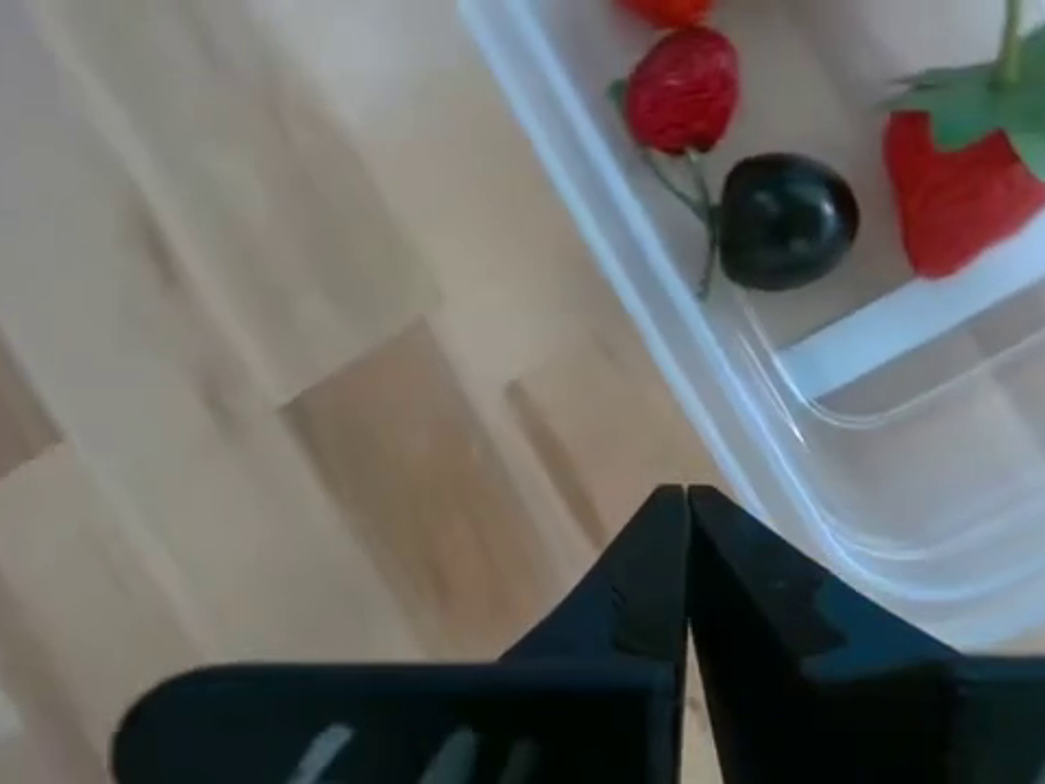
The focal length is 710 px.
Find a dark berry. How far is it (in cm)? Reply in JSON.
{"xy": [789, 218], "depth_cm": 13.2}
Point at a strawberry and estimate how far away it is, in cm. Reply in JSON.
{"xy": [985, 179], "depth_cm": 12.7}
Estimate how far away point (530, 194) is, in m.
0.149
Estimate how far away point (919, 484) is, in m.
0.148
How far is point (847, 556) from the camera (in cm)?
14.9
